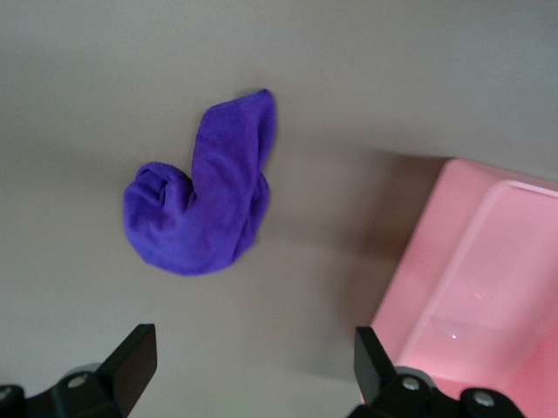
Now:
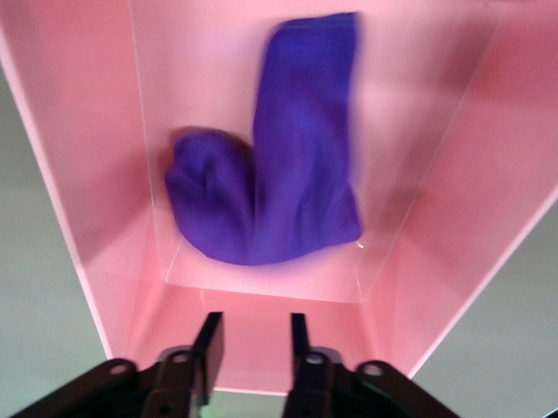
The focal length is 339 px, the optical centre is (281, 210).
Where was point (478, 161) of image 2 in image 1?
out of view
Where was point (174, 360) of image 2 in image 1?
on the gripper
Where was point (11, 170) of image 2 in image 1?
[301, 270]
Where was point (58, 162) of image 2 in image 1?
[439, 285]
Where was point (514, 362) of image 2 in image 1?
out of view
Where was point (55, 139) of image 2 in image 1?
[444, 274]
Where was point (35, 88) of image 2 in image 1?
[457, 252]
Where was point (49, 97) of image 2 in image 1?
[451, 254]
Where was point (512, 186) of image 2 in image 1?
out of view
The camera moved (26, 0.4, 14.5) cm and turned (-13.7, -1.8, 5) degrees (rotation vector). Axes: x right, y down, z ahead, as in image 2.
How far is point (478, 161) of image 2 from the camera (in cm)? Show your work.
Match in image 1: out of view, so can't triangulate
Estimated depth ≈ 21.1 cm
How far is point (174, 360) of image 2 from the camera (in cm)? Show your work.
Match in image 1: it moves with the camera, so can't triangulate
Estimated depth ≈ 11.6 cm
